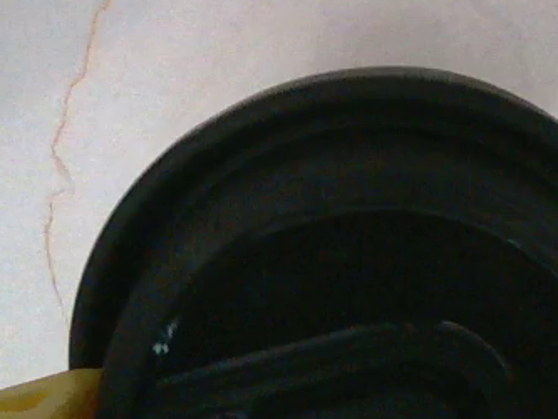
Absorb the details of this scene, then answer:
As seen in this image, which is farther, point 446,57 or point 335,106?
point 446,57

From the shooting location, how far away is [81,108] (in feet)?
0.682

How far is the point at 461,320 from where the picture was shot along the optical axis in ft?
0.272

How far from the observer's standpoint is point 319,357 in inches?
3.33

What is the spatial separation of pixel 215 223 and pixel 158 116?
125 millimetres

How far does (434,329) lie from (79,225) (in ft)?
0.517

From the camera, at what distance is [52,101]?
20.9cm

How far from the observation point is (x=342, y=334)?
85mm

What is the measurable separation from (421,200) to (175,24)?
0.454 feet

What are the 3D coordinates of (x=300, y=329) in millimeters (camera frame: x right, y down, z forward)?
(3, 15, 86)

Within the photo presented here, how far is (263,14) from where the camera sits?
0.192 metres

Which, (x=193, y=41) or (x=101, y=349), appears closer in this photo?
(x=101, y=349)

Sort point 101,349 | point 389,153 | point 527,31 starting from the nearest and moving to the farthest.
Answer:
point 389,153 < point 101,349 < point 527,31

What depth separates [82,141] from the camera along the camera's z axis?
0.210m

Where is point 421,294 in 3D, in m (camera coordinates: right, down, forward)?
(0.018, 0.011, 0.083)

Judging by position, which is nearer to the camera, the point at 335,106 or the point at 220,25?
the point at 335,106

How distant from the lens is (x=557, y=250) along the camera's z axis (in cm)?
7.8

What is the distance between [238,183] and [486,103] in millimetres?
35

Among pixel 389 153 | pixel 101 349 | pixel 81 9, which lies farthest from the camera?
pixel 81 9

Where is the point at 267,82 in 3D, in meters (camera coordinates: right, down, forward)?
(-0.003, -0.038, 0.196)

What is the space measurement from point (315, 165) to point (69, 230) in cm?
15.1

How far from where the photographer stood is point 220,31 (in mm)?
195

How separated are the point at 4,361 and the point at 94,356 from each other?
0.146m
